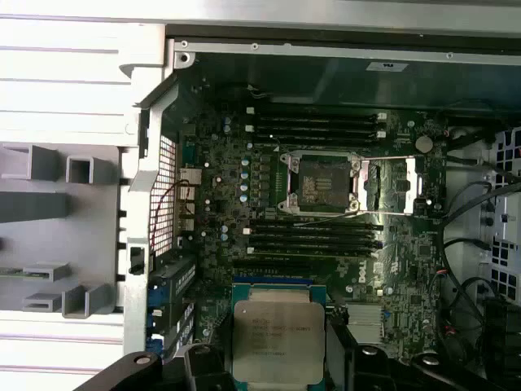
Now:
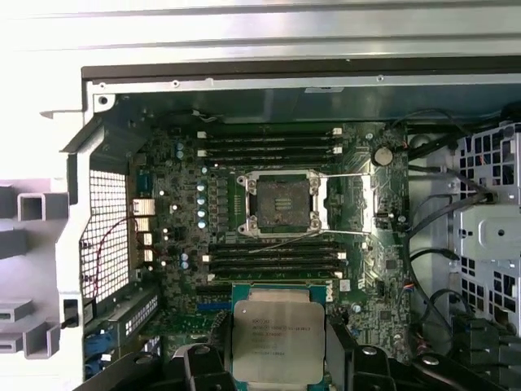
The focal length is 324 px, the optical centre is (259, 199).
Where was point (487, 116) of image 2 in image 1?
out of view
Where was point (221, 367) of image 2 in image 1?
on the gripper
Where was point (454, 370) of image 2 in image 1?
on the gripper
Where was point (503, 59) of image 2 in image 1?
out of view
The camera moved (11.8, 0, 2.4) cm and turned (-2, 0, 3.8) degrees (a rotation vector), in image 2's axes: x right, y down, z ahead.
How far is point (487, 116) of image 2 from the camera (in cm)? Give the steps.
In image 1: out of view, so can't triangulate
Estimated depth ≈ 33.8 cm
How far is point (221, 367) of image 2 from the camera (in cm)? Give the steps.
In image 1: it moves with the camera, so can't triangulate
Estimated depth ≈ 9.6 cm
